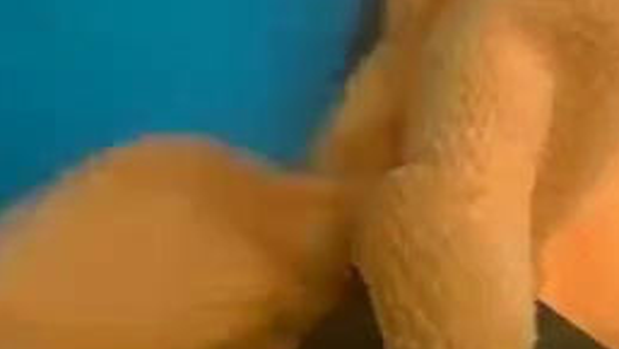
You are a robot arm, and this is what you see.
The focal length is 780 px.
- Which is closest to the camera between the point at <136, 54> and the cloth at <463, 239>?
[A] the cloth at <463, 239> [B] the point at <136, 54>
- A
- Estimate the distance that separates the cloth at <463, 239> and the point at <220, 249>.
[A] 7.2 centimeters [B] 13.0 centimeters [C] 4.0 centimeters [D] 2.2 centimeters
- C
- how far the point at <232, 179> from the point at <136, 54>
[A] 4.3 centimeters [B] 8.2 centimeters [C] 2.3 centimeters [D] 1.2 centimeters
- C
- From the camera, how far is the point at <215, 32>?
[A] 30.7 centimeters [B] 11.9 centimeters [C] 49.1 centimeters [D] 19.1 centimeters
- B
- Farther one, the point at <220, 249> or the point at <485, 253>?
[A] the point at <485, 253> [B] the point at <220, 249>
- B
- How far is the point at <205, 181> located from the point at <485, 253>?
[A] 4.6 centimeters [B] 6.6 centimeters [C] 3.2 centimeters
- A
